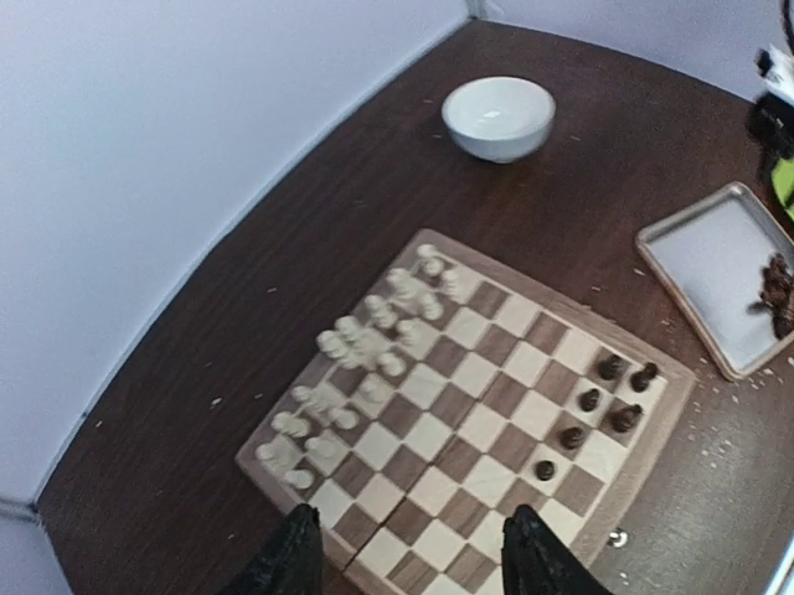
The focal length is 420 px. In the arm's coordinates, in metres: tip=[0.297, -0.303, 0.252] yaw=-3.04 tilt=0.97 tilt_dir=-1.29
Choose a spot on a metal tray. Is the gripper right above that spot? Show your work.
Metal tray: at (707, 253)
Going straight down, the gripper lands at: (486, 524)
Error right in the picture: about 0.244 m
Error up in the picture: about 0.221 m
Picture right, in the arm's axes = (cos(yaw), sin(yaw)) = (cos(-3.04), sin(-3.04)) = (-0.995, -0.101)
Picture up, in the arm's axes = (-sin(yaw), cos(yaw)) = (0.101, -0.995)
Move = error right * picture right + error up * picture up = 0.244 * (-0.995, -0.101) + 0.221 * (0.101, -0.995) = (-0.220, -0.245) m
Target = tip + move = (0.297, -0.303) + (-0.220, -0.245) = (0.077, -0.548) m
Length of the move = sqrt((-0.220)^2 + (-0.245)^2) = 0.329 m
Lined up (within 0.02 m)? 0.329 >= 0.02, so no
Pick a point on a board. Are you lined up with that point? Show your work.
Board: at (414, 495)
Going straight down, the gripper lands at: (486, 524)
Error right in the picture: about -0.053 m
Error up in the picture: about 0.024 m
Picture right, in the arm's axes = (cos(yaw), sin(yaw)) = (cos(-3.04), sin(-3.04)) = (-0.995, -0.101)
Picture up, in the arm's axes = (-sin(yaw), cos(yaw)) = (0.101, -0.995)
Move = error right * picture right + error up * picture up = -0.053 * (-0.995, -0.101) + 0.024 * (0.101, -0.995) = (0.055, -0.019) m
Target = tip + move = (0.297, -0.303) + (0.055, -0.019) = (0.352, -0.322) m
Length of the move = sqrt(0.055^2 + (-0.019)^2) = 0.058 m
Lined up (within 0.02 m)? 0.058 >= 0.02, so no
